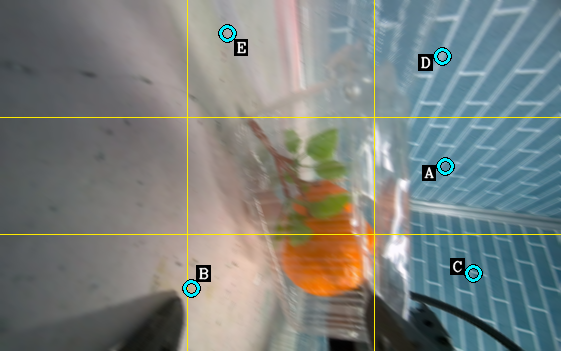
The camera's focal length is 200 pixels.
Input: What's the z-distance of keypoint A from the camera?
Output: ~594 millimetres
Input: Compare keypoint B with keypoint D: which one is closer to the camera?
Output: keypoint B
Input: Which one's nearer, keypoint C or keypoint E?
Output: keypoint E
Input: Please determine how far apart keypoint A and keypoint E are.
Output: ~732 millimetres
